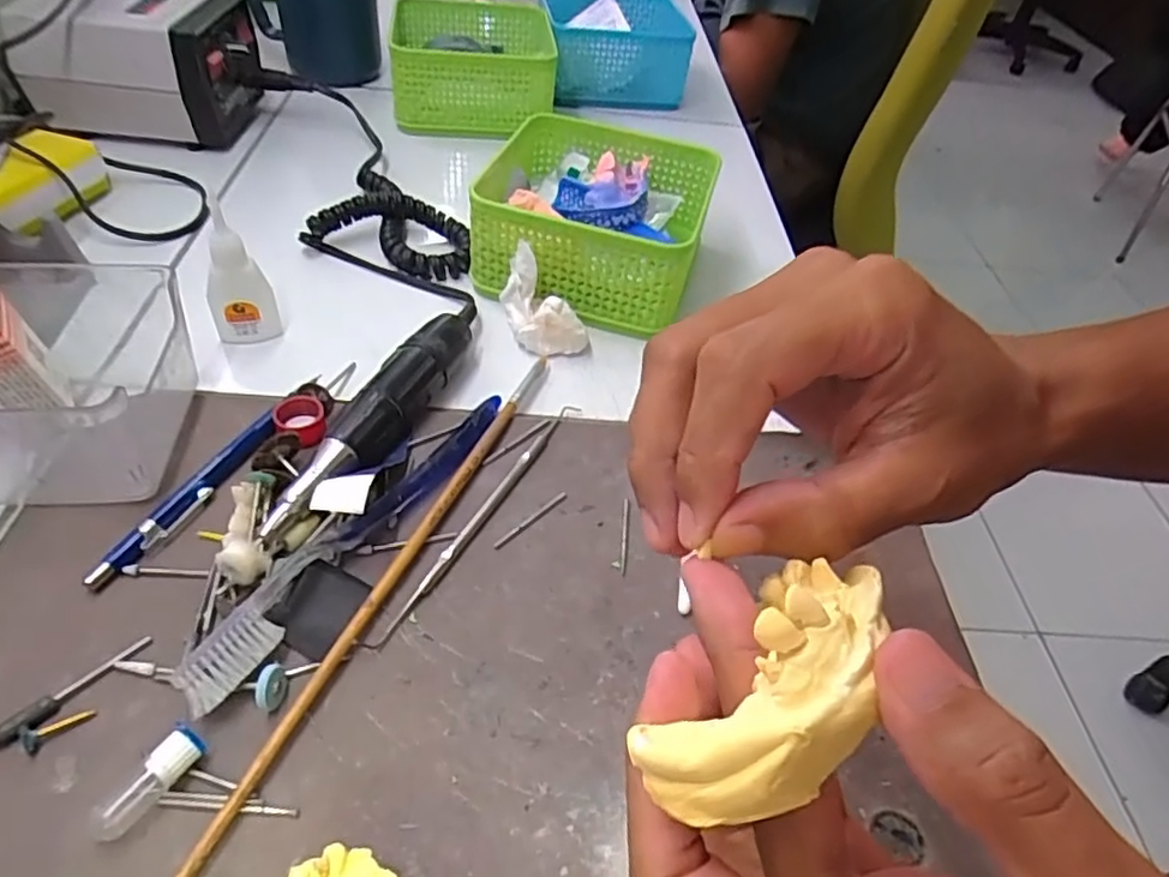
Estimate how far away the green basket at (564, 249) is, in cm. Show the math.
Edge pixels: (470, 185), (698, 248)
True size ≈ 14.9 cm
Size in the image = √((698 − 470)² + (248 − 185)²) = 237 px
Focal length ≈ 720 px
Depth = focal length × true size / size in the image = 720 × 14.9 / 237 = 45.3 cm
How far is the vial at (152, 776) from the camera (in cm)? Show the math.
Edge pixels: (197, 733), (95, 837)
True size ≈ 4.6 cm
Size in the image = √((197 − 95)² + (837 − 733)²) = 146 px
Depth = focal length × true size / size in the image = 720 × 4.6 / 146 = 22.7 cm
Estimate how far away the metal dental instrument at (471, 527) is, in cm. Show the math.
Edge pixels: (572, 405), (372, 648)
True size ≈ 14.1 cm
Size in the image = √((572 − 372)² + (648 − 405)²) = 315 px
Depth = focal length × true size / size in the image = 720 × 14.1 / 315 = 32.2 cm
